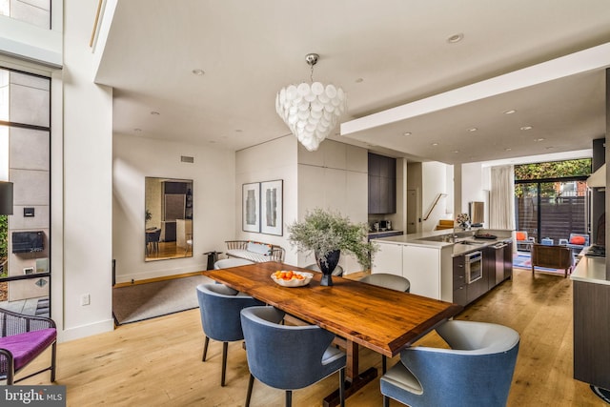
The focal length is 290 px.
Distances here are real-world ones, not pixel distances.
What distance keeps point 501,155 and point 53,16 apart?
6.96 meters

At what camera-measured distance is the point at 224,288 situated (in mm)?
2799

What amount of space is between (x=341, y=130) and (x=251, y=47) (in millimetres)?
1835

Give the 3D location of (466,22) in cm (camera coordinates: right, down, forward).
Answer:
(118, -132, 208)

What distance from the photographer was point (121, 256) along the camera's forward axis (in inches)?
208

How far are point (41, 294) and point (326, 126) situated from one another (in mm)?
3365

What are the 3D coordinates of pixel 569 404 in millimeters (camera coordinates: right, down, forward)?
(1928, 1466, 2088)

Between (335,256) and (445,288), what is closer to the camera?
(335,256)

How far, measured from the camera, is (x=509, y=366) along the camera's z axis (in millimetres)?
1351

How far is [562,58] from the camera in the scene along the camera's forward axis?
2213 mm

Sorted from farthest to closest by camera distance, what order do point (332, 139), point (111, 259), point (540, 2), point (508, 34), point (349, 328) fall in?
point (332, 139), point (111, 259), point (508, 34), point (540, 2), point (349, 328)

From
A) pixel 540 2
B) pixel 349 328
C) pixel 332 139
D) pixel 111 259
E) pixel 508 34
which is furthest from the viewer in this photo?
pixel 332 139

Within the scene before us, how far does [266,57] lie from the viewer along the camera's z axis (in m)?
2.61

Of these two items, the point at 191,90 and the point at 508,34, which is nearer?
the point at 508,34

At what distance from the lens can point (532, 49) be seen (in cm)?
244

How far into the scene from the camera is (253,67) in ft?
9.16

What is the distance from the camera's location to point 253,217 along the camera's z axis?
619 cm

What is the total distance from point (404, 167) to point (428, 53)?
5319 millimetres

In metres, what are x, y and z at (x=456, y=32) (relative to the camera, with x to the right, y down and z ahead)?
(1.17, -1.32, 2.22)

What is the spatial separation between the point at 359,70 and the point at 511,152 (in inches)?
160

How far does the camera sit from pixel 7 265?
2826 millimetres

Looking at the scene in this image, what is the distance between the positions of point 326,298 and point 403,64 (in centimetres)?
227

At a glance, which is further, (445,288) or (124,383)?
(445,288)
